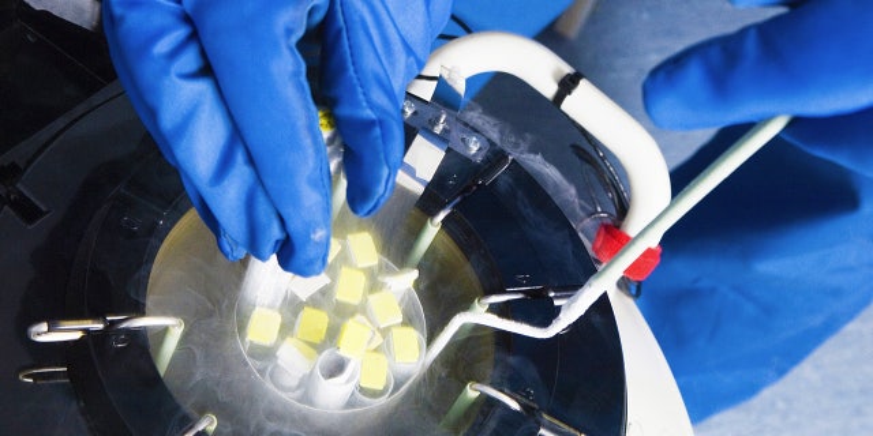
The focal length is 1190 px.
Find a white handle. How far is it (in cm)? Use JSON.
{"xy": [574, 108], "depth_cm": 64.7}
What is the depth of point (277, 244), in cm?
55.2
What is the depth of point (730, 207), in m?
0.811
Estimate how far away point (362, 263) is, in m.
0.634
